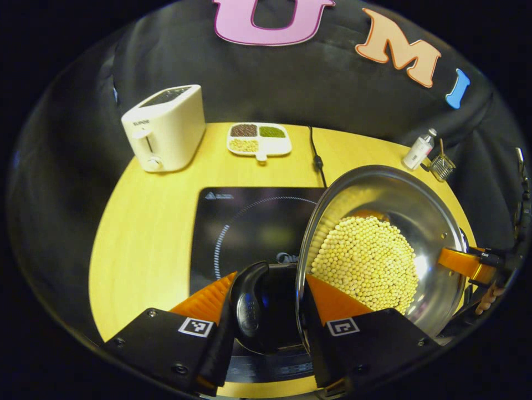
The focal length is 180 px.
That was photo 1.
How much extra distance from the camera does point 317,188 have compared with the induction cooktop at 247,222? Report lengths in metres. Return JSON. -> {"result_m": 0.050}
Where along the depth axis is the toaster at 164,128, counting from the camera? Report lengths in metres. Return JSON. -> {"result_m": 0.255}
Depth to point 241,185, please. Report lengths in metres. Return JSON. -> {"result_m": 0.344}
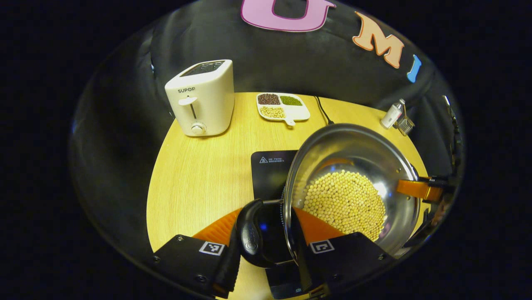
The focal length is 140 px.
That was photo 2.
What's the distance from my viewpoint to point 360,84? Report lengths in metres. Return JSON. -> {"result_m": 0.405}
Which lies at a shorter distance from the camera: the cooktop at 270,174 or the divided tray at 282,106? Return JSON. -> {"result": "cooktop"}
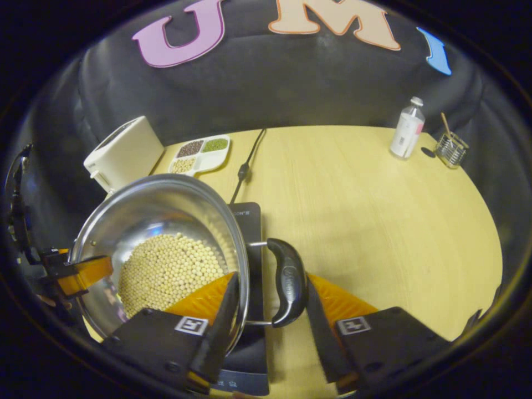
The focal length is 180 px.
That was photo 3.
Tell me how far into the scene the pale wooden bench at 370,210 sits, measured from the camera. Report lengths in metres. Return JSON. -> {"result_m": 0.279}
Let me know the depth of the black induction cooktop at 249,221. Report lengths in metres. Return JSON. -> {"result_m": 0.225}
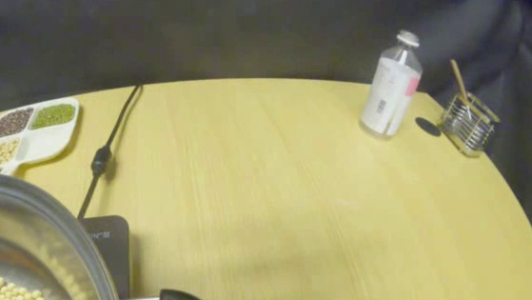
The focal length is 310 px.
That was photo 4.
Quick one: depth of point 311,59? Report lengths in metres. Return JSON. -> {"result_m": 0.554}
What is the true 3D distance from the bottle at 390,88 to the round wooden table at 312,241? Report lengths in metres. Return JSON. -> {"result_m": 0.268}
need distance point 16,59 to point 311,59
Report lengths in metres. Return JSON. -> {"result_m": 0.495}
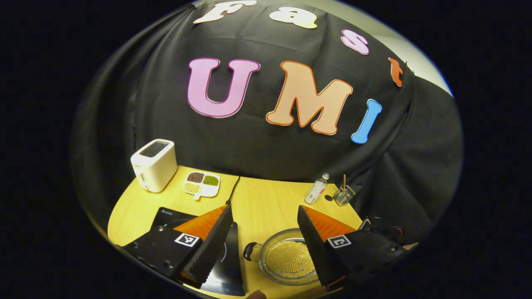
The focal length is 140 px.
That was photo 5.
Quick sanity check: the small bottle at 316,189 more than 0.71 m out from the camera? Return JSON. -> {"result": false}
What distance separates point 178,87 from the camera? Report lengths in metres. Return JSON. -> {"result_m": 0.406}
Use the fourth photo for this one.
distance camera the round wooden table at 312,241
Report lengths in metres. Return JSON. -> {"result_m": 0.292}
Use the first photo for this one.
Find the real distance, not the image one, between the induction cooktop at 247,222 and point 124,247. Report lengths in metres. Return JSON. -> {"result_m": 0.236}
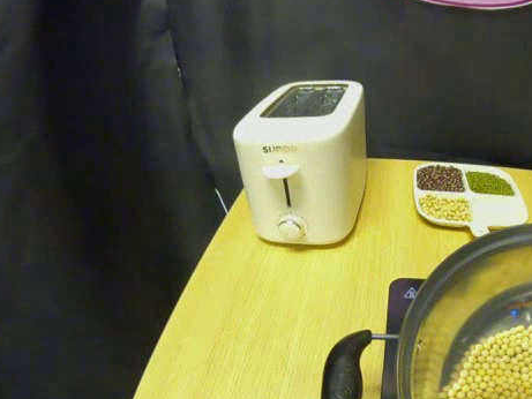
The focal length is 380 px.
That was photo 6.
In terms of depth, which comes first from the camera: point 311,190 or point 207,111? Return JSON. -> {"result": "point 311,190"}
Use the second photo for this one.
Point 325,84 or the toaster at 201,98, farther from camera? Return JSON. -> {"result": "point 325,84"}
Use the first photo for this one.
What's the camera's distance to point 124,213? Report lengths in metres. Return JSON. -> {"result_m": 0.273}
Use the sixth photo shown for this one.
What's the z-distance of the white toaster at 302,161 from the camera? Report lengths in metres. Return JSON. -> {"result_m": 0.375}
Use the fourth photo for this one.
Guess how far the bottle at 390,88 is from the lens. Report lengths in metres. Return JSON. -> {"result_m": 0.403}
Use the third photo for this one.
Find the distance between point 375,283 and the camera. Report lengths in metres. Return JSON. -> {"result_m": 0.197}
